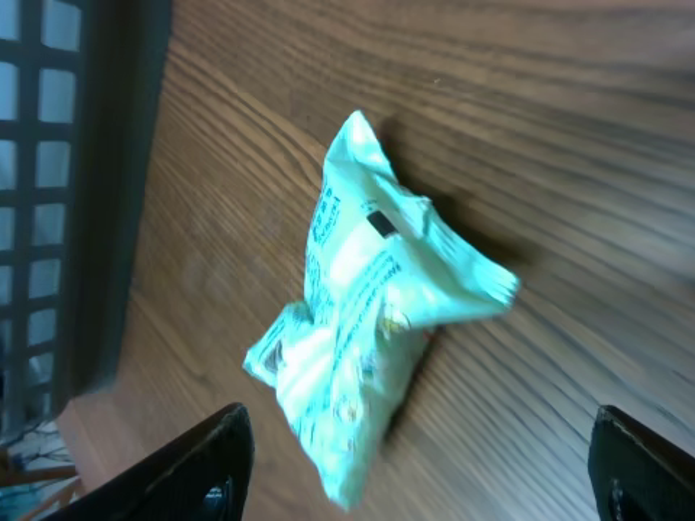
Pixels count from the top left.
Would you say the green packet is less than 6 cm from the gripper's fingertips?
yes

